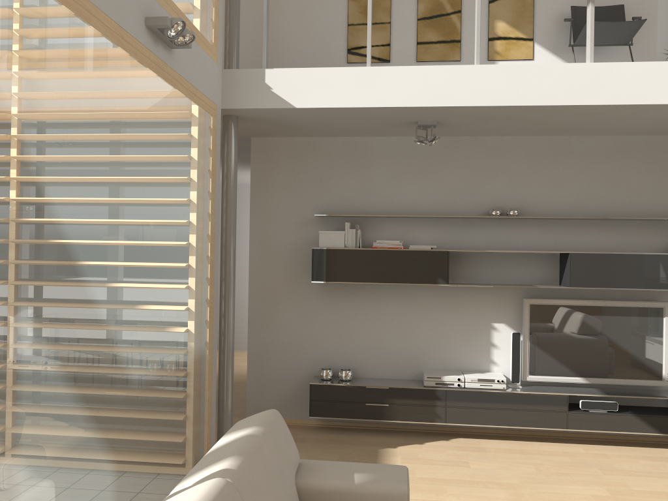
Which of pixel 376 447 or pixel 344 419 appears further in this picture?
pixel 344 419

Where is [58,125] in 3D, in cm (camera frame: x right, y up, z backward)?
(-110, 50, -231)

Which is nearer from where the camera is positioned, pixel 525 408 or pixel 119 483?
pixel 119 483

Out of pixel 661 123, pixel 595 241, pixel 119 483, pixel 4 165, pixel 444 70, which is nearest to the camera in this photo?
pixel 4 165

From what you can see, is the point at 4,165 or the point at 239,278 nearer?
the point at 4,165

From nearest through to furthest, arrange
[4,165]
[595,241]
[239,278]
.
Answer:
1. [4,165]
2. [595,241]
3. [239,278]

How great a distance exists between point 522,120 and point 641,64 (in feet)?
2.95

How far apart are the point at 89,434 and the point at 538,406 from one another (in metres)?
3.70

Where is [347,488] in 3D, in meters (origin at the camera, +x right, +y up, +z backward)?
(0.06, -1.08, -2.63)

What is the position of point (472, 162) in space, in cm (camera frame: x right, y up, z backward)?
(126, 80, -528)

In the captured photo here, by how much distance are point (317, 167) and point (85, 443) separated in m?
3.44

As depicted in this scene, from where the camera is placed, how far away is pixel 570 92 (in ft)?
13.5

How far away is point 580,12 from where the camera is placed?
5.07 metres

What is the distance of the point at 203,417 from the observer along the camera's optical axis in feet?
13.5

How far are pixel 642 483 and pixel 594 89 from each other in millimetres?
2838

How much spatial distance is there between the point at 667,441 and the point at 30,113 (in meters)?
5.45

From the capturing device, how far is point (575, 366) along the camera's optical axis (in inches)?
200

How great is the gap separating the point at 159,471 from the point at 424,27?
4286 mm

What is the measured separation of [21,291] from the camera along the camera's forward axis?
210 cm

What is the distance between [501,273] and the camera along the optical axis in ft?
17.2

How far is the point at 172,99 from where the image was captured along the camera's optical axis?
3.46 metres

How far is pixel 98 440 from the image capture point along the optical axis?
2669 millimetres

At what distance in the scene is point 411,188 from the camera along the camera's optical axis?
5.34m
